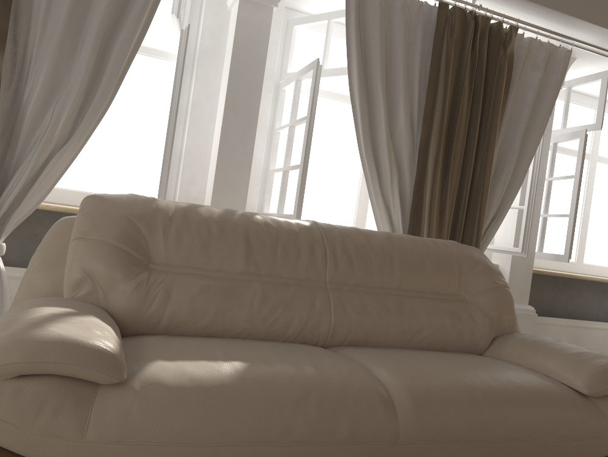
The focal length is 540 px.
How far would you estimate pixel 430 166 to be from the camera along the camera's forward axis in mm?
2941

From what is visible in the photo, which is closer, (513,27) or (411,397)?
(411,397)

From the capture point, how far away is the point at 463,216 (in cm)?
309

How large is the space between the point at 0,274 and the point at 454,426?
6.39 ft

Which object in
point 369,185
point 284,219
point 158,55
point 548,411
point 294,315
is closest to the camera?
point 548,411

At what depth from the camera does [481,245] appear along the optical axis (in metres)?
3.22

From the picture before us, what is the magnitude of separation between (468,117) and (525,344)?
1481 millimetres

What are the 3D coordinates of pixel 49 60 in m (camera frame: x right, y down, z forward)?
(-1.10, -0.73, 2.36)

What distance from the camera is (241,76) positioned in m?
3.04

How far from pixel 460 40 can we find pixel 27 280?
2498 mm

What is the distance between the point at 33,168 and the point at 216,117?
1244 millimetres

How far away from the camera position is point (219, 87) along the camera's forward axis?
3.36 m

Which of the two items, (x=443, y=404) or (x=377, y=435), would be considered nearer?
(x=377, y=435)

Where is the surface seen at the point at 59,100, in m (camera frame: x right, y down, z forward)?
(-1.08, -0.56, 2.39)

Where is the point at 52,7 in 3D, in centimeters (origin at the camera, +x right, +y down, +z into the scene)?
(-110, -96, 237)

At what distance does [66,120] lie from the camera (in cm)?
240

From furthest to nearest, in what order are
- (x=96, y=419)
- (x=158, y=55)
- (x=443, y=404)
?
1. (x=158, y=55)
2. (x=443, y=404)
3. (x=96, y=419)

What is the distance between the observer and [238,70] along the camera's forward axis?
9.93 ft

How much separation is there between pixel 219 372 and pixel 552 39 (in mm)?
3027

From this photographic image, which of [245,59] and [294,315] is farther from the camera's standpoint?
[245,59]

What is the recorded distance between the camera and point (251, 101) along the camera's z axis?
3.06 meters

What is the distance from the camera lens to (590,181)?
181 inches

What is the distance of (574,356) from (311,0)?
2.61m
